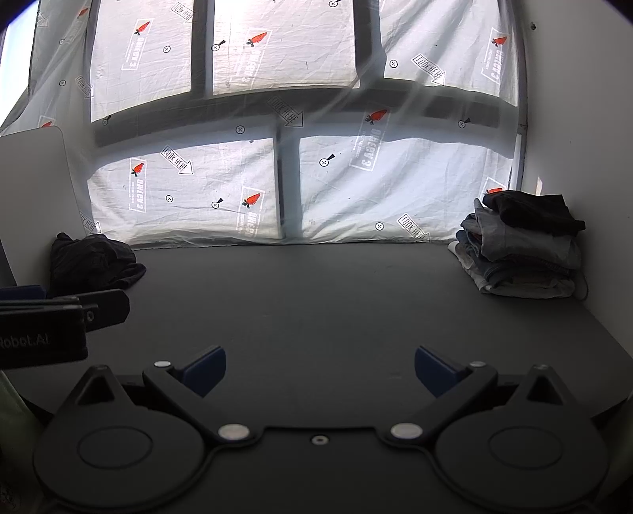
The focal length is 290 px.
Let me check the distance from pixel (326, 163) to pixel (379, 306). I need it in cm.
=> 48.5
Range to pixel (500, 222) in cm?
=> 59.6
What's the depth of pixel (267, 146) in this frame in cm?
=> 84.3
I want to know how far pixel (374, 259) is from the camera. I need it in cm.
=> 84.8
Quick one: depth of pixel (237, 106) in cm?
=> 78.3
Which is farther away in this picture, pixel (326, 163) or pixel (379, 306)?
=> pixel (326, 163)
